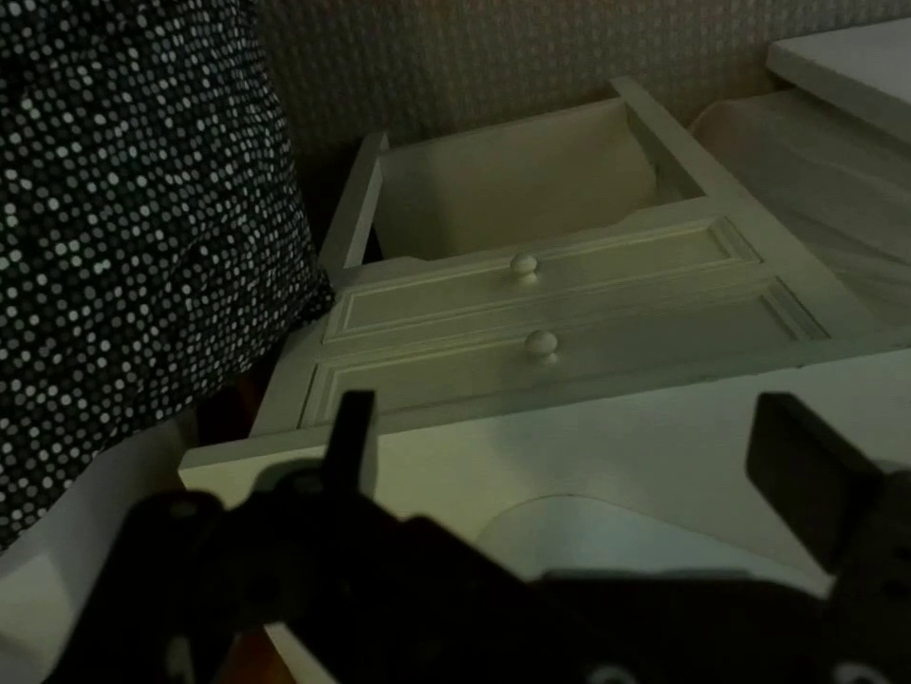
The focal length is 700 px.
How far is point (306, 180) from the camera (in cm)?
99.1
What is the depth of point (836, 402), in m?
0.33
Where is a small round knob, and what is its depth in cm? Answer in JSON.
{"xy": [525, 262], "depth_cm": 49.4}
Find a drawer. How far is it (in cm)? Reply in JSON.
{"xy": [740, 319], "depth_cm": 40.5}
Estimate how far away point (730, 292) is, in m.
0.43
